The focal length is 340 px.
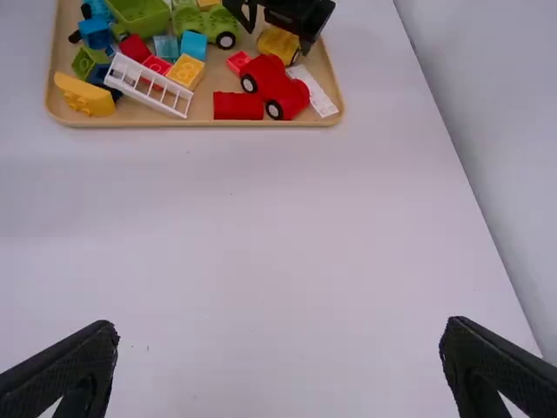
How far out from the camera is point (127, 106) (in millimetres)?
416

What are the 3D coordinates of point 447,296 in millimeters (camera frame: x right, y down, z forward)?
(202, 100, 408)

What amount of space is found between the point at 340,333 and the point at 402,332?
2.89 inches

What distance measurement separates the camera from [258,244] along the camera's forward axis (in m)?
0.383

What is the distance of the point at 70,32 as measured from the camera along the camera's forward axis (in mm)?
447

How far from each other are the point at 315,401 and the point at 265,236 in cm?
17.4

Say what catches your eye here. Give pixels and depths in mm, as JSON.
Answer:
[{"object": "yellow curved plastic block", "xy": [84, 97], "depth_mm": 376}, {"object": "tan wooden tray", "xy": [201, 124], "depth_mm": 426}, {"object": "red plastic toy car", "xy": [276, 87], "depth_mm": 448}]

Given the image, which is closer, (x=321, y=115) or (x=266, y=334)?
(x=266, y=334)

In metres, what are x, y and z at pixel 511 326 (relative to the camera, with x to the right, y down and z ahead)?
(0.281, 0.138, 0.410)

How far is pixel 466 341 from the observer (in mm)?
83

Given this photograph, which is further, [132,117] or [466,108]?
[466,108]

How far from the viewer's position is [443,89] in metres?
0.575

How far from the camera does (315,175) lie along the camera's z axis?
441 mm

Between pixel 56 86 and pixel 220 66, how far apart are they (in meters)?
0.207

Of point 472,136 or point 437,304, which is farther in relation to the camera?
point 472,136

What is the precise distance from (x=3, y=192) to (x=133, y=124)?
150 mm

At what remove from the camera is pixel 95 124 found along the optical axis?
39.3 centimetres

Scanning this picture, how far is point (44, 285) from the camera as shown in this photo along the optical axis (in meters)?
0.319
